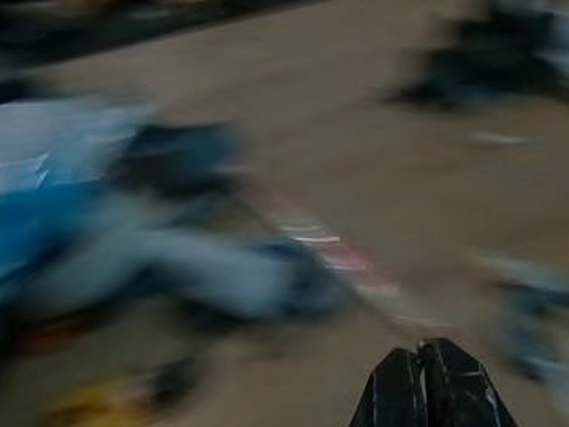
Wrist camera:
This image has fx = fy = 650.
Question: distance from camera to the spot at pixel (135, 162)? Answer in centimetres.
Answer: Looks like 40.0 centimetres.

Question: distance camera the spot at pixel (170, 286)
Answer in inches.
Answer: Looks like 13.0 inches.

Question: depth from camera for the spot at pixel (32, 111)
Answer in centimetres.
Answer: It's about 35.9 centimetres away.

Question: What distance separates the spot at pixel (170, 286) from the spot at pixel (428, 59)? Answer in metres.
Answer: Estimated: 0.264 metres.

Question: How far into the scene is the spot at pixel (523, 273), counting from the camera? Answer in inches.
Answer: Approximately 11.8 inches.

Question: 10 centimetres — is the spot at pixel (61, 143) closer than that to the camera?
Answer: no

